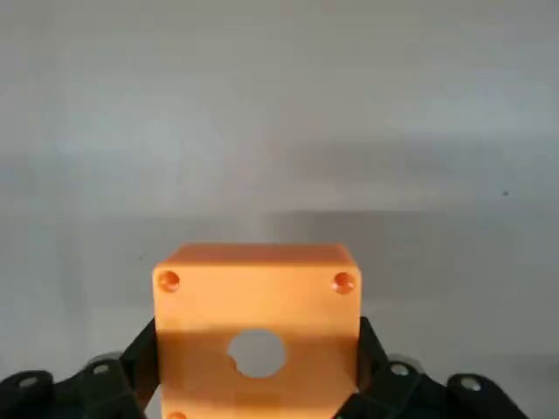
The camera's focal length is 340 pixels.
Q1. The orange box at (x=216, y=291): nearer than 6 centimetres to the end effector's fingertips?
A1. yes

